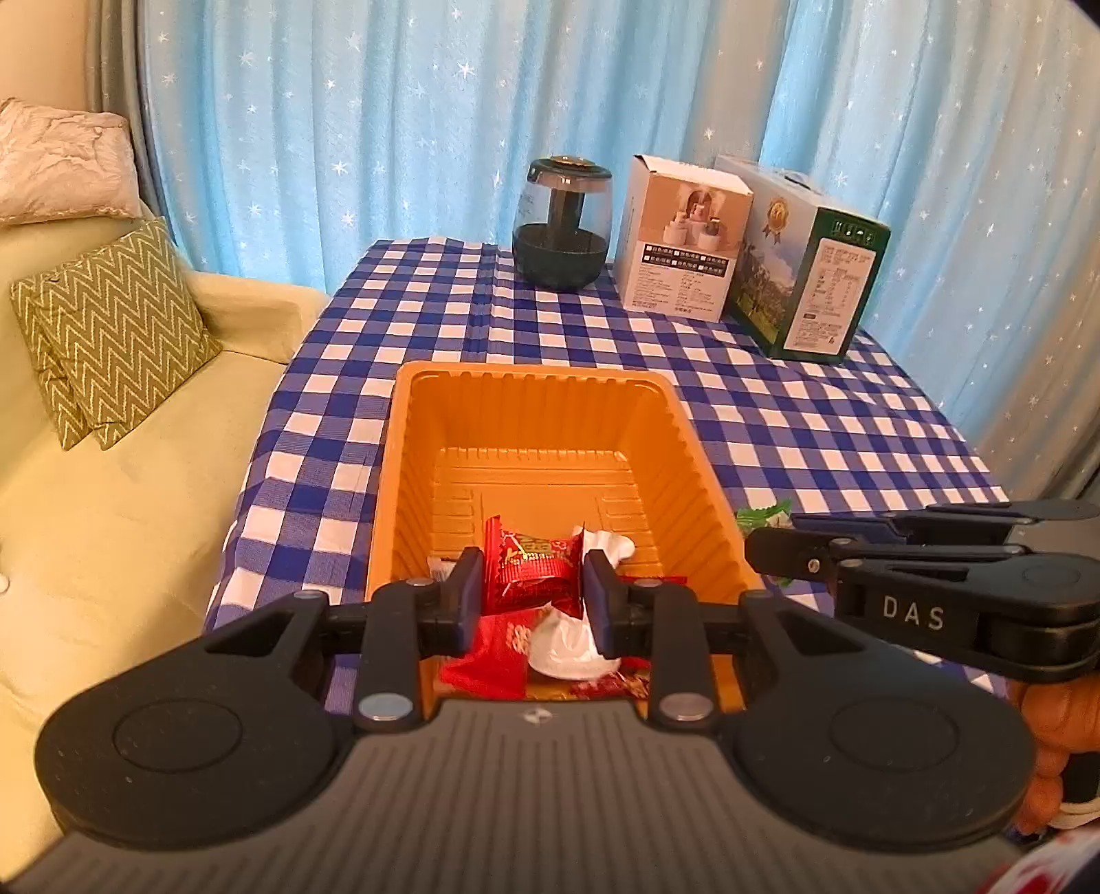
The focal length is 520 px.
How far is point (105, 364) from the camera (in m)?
0.742
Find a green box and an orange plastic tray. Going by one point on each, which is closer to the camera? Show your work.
Green box: at (811, 256), depth ≈ 49.8 cm
Orange plastic tray: at (544, 448), depth ≈ 41.9 cm
Comparison: 41.9 < 49.8
Answer: orange plastic tray
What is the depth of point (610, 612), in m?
0.100
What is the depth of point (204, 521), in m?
0.705
